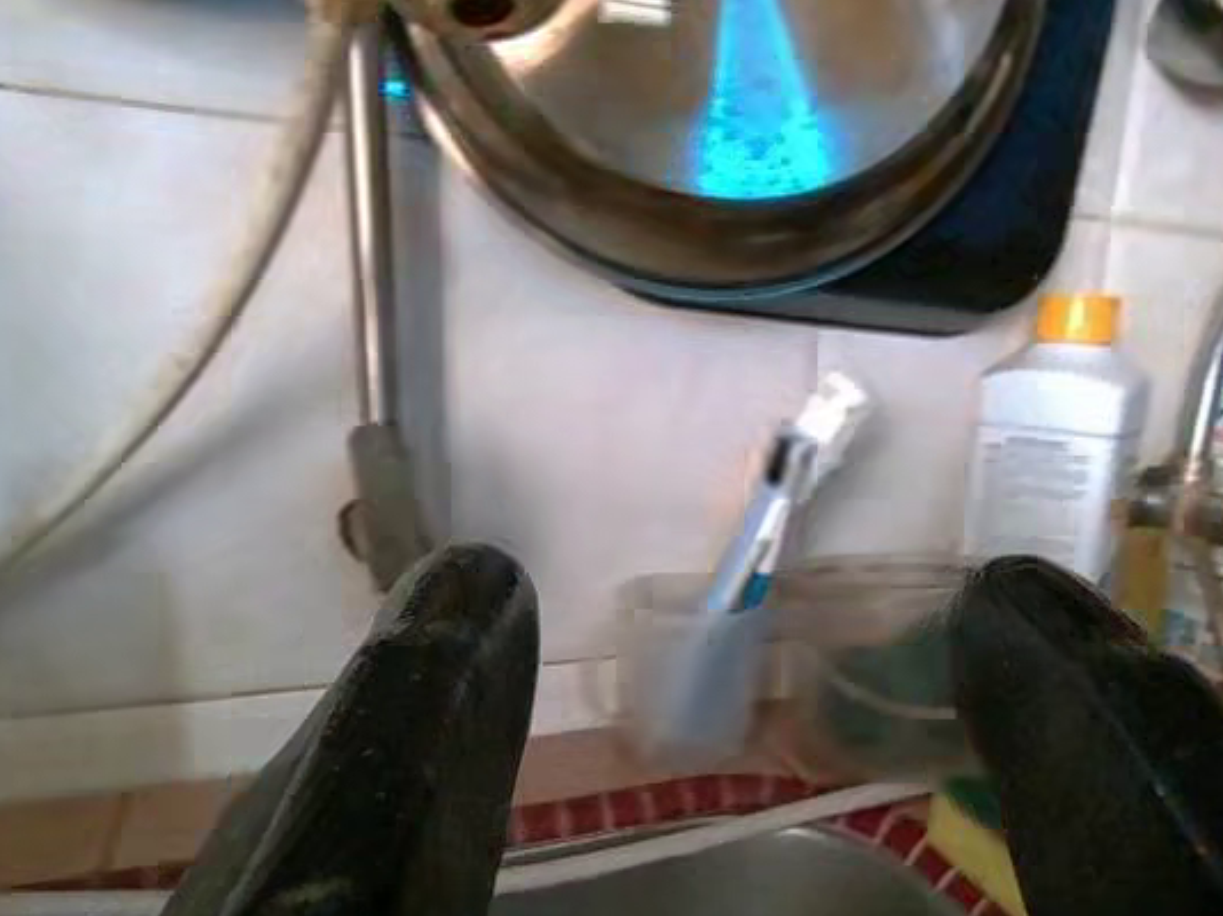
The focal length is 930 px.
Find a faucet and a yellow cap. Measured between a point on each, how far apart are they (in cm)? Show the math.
Faucet: at (1171, 495), depth ≈ 56.4 cm
Yellow cap: at (1079, 319), depth ≈ 45.0 cm
Gap in the image plane ≈ 13.3 cm
Depth gap = 56.4 - 45.0 = 11.4 cm
Straight-line distance = √(gap in the image plane² + depth gap²) = √(13.3² + 11.4²) = 17.5 cm
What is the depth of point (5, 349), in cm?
33.4
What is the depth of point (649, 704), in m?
0.418
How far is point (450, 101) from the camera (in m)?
0.356
